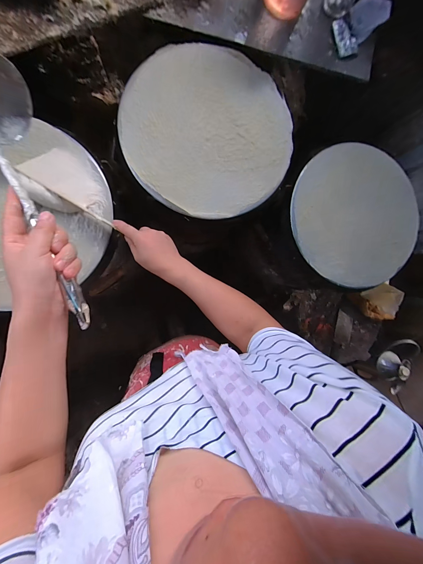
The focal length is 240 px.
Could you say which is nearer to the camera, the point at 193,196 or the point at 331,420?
the point at 331,420

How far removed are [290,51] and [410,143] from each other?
45.4 centimetres

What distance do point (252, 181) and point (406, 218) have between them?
1.319ft

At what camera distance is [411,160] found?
2.380 feet

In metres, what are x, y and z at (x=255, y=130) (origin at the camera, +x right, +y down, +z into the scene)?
(0.094, -0.325, 0.505)

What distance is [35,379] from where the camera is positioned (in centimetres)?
26.7

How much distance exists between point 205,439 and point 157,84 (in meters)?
0.613

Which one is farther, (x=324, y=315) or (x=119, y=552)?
(x=324, y=315)

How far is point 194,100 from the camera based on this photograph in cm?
48.4

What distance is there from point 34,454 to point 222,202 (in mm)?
486

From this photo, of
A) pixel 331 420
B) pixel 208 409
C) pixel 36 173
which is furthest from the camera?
pixel 36 173

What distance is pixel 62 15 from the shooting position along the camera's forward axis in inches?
17.90

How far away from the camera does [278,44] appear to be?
54.8 centimetres

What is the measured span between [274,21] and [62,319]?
0.759 metres

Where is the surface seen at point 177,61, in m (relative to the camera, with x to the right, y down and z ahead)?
(-0.071, -0.456, 0.488)

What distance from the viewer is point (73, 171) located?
46.4 centimetres

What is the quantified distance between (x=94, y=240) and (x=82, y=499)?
40.7 centimetres

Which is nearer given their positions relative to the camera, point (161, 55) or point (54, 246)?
point (54, 246)

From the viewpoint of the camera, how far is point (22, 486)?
0.237m

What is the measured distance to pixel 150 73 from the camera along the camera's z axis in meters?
0.478

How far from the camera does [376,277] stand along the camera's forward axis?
616 mm

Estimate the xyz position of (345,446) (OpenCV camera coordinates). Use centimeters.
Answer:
(9.7, 12.0, 17.2)

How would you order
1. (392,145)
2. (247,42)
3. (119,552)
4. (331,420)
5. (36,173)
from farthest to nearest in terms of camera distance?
1. (392,145)
2. (247,42)
3. (36,173)
4. (331,420)
5. (119,552)
